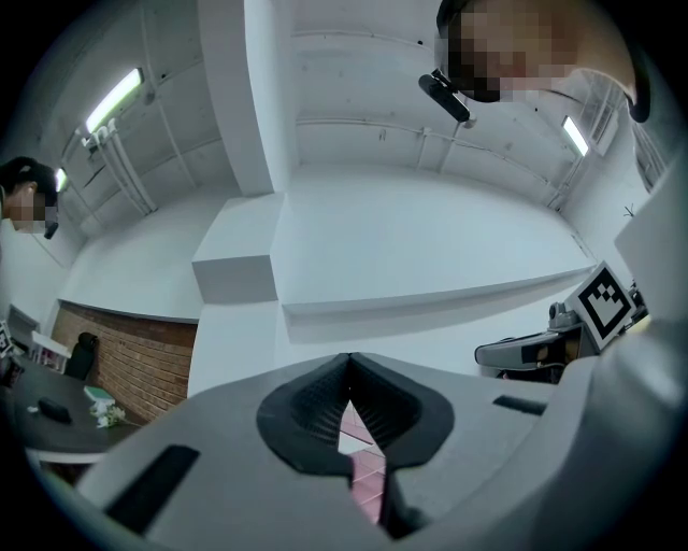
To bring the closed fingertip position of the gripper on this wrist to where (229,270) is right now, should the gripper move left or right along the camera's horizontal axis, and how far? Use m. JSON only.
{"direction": "left", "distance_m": 0.512}

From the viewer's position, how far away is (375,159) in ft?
5.292

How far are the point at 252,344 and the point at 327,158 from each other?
1.861m

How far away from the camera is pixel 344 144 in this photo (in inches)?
57.61

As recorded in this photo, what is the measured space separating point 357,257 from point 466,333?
763 mm

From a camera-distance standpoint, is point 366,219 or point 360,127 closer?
point 366,219

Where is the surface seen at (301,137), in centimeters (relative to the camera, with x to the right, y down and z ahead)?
(-46.1, -140.2, 135.4)

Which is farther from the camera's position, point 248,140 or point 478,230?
point 478,230

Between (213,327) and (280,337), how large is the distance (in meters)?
0.321

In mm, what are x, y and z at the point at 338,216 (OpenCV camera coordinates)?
(-55, -375, 1045)

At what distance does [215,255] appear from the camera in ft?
1.988

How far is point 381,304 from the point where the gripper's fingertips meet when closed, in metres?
0.707

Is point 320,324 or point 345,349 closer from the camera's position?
point 345,349

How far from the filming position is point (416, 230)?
39.35 inches

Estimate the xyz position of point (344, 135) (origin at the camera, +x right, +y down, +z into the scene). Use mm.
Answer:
(-19, -1425, 1378)

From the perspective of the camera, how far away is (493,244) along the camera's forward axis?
985mm

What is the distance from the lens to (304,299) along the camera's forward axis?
0.708 metres

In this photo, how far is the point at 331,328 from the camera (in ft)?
2.620

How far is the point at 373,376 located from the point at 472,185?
8.129ft

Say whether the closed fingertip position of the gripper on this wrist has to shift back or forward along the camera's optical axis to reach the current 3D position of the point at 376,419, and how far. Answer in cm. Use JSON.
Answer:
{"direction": "back", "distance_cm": 3.7}

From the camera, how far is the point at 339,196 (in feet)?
3.921

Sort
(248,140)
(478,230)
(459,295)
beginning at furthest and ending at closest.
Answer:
(478,230) > (459,295) > (248,140)

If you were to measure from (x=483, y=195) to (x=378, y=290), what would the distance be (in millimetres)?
1920

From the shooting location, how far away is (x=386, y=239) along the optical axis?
3.080 ft

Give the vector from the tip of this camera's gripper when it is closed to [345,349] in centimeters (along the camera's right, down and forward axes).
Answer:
(-1.1, 31.5, 63.4)

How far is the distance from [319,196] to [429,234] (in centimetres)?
85.4

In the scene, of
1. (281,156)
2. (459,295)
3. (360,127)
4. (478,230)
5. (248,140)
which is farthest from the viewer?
(360,127)
